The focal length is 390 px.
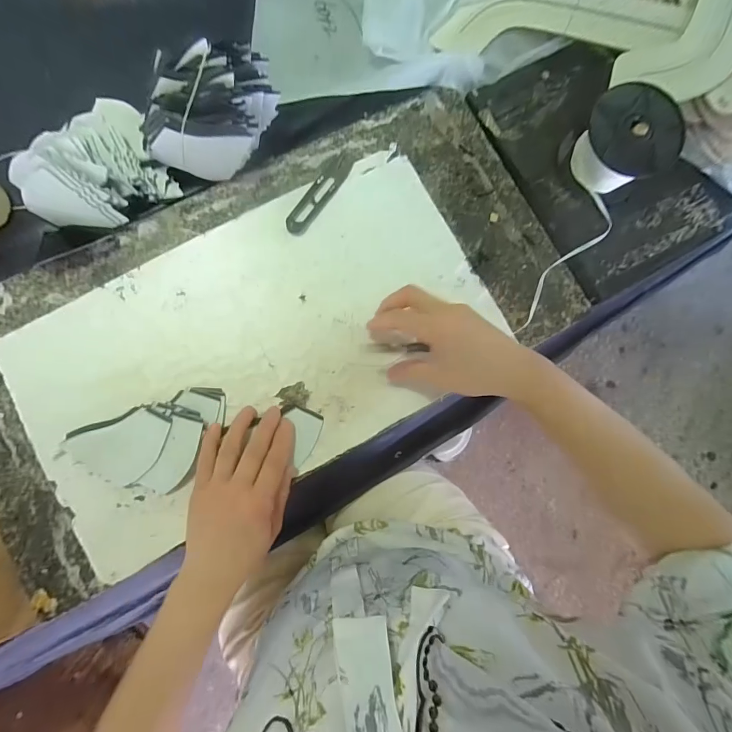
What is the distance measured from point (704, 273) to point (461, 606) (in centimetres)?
156.8

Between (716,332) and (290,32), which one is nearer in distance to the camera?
(290,32)

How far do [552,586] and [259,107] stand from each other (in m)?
1.322

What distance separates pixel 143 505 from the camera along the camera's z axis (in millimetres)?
348

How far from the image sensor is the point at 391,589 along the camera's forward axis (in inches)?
12.06

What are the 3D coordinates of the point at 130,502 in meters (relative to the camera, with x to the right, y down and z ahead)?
(-0.216, 0.125, 0.345)

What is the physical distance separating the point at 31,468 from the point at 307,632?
28.4cm

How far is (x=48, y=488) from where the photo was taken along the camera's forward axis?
0.337m

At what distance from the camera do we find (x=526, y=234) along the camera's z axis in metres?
0.425

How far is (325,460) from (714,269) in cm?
157.4

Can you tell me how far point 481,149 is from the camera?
1.412 feet

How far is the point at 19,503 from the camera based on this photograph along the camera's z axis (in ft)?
1.092

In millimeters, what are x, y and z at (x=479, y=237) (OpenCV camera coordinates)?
(120, -137, 418)

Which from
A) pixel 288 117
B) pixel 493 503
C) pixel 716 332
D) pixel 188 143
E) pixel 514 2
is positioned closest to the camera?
pixel 188 143

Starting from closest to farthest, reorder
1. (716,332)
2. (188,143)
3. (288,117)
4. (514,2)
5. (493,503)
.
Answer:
(188,143) → (288,117) → (514,2) → (493,503) → (716,332)

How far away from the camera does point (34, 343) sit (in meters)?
0.352

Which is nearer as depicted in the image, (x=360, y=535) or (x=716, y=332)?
(x=360, y=535)

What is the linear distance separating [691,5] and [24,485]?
2.725ft

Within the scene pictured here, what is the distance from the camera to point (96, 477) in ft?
1.118

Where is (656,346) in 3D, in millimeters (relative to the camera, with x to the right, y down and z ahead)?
(951, -65, 1313)

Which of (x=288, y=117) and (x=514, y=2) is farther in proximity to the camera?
(x=514, y=2)

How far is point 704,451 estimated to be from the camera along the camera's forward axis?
50.23 inches

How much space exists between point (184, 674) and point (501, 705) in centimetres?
24.6
